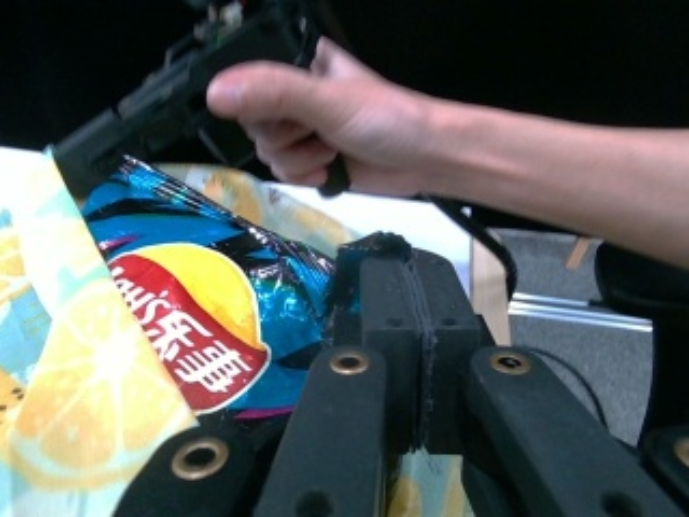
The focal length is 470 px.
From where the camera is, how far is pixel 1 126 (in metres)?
1.267

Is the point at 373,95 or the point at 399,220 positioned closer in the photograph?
the point at 373,95

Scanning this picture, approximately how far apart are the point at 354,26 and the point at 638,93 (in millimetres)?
714

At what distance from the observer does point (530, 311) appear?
50.49 inches

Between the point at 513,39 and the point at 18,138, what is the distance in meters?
1.336

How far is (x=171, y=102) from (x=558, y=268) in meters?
1.419

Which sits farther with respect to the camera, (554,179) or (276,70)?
(554,179)

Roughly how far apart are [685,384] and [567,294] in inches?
40.23

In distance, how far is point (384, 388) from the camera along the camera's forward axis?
6.6 cm

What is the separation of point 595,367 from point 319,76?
1.155 m

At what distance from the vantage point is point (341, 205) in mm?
449

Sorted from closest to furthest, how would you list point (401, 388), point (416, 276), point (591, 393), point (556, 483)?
point (556, 483) → point (401, 388) → point (416, 276) → point (591, 393)

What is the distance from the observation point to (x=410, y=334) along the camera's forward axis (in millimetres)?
82

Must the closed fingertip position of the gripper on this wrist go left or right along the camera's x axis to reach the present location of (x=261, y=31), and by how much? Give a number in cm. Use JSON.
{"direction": "left", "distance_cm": 4.8}

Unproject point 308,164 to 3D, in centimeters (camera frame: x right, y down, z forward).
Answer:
(-1.9, -5.1, 25.4)

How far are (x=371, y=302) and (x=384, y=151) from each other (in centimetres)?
15.9

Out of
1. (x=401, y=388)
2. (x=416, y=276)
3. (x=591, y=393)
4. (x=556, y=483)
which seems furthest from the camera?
(x=591, y=393)

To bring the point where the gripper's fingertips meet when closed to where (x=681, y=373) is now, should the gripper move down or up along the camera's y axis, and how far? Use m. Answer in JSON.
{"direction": "down", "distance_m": 0.086}

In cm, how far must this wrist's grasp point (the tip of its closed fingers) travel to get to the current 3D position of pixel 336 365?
4.4

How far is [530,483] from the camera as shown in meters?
0.052

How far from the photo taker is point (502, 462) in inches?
2.39

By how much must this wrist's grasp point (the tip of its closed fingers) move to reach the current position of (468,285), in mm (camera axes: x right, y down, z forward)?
(86, 14, 259)

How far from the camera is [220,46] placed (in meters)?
0.200

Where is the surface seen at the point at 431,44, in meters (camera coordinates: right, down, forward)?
(0.210, -0.515, 1.114)

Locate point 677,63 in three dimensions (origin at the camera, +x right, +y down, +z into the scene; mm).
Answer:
(780, -457, 1065)

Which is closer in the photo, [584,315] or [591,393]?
[591,393]

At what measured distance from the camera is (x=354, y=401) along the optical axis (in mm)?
64
